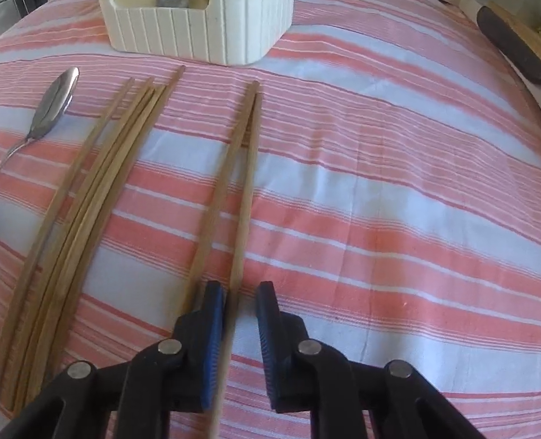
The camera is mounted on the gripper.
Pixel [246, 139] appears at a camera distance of 16.9 centimeters.
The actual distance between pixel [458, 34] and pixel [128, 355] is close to 54.2 centimeters.
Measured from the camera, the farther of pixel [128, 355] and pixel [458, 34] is pixel [458, 34].
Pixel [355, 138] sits 17.9 centimeters from the camera.
